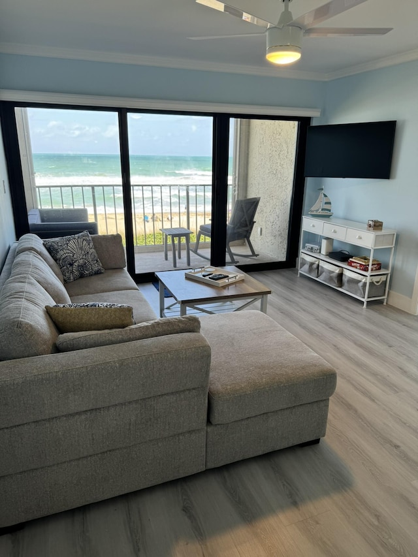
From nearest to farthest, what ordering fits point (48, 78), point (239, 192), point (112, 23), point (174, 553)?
point (174, 553) < point (112, 23) < point (48, 78) < point (239, 192)

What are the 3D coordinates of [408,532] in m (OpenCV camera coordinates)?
(0.81, 1.03, 1.52)

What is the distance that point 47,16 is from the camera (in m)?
2.72

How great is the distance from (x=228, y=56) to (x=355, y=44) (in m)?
1.20

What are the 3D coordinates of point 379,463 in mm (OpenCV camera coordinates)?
(850, 923, 1874)

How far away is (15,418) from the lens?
132 cm

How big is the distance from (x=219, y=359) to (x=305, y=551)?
0.86m

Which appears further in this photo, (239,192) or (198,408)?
(239,192)

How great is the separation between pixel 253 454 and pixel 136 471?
0.57 metres

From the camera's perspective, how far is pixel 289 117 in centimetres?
475

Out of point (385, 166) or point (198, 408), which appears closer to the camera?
point (198, 408)

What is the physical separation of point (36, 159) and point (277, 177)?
292 centimetres

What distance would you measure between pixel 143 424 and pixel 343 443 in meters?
1.13

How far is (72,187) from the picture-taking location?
417 cm

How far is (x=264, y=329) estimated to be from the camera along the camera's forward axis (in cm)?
226

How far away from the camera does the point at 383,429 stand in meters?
2.11

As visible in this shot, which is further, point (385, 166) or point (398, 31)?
point (385, 166)

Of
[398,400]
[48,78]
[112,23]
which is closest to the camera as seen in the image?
[398,400]

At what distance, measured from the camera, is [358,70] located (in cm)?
413

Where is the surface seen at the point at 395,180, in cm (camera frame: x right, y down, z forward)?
(190, -100, 384)

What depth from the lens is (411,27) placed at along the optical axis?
9.39ft

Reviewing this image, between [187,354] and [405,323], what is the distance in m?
2.79

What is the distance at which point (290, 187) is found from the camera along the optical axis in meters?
5.11
